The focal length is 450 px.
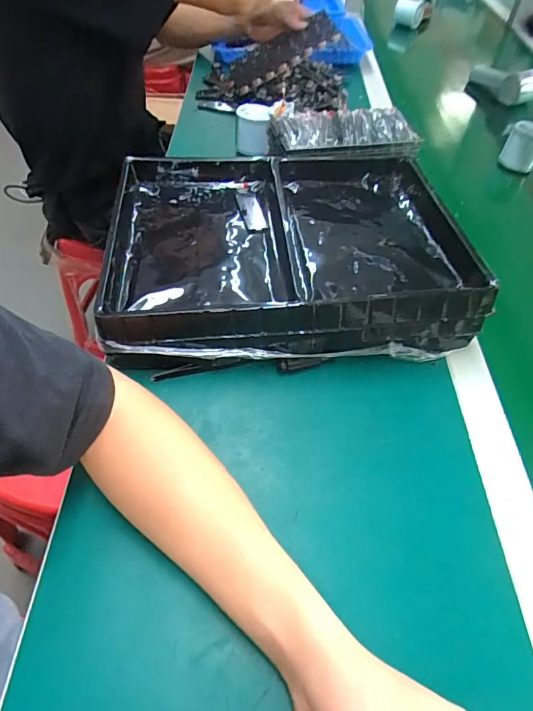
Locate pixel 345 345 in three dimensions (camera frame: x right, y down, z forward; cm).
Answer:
(7.6, -1.0, 43.6)

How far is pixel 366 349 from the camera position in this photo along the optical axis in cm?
44.4

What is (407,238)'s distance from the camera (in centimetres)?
51.7

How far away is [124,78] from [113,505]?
832 mm

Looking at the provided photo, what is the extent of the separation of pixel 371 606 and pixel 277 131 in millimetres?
571

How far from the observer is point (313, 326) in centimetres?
41.5

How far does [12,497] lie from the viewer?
0.64 m

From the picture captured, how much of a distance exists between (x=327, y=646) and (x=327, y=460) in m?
0.16

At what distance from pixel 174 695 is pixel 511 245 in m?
1.21

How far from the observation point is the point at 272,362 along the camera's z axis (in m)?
0.44

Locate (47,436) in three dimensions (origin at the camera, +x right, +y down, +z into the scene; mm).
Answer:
(-133, 49, 274)

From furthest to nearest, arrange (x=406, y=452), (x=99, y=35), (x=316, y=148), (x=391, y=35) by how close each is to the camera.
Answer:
(x=391, y=35) → (x=99, y=35) → (x=316, y=148) → (x=406, y=452)

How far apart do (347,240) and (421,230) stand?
9.7cm

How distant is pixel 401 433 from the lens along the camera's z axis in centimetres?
41.7

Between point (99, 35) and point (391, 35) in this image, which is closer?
point (99, 35)

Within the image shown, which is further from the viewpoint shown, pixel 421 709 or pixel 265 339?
pixel 265 339

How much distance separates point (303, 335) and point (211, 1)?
57.3 cm

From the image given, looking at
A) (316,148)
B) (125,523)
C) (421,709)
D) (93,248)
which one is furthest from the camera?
(93,248)

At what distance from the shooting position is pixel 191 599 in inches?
12.50

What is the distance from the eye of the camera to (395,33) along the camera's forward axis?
113.7 cm

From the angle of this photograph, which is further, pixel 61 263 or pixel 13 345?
pixel 61 263

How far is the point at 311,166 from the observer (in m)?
0.59

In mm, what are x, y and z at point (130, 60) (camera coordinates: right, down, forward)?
(-239, -518, 792)
